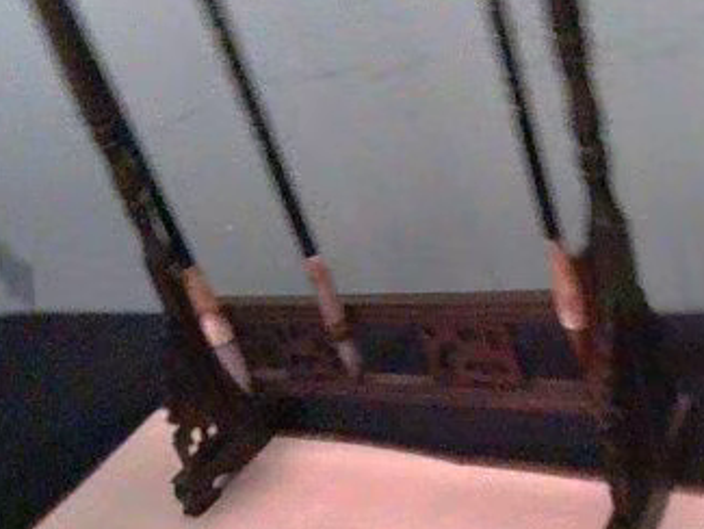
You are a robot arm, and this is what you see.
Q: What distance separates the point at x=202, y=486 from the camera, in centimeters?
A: 48.9 cm
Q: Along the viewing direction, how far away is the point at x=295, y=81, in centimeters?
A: 58.3 cm
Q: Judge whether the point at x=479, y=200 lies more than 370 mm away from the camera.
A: Yes
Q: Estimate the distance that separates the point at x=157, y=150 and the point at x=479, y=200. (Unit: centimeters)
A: 27.9 cm
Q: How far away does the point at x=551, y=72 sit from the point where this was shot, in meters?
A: 0.475 m
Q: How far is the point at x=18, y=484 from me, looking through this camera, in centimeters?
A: 60.2 cm
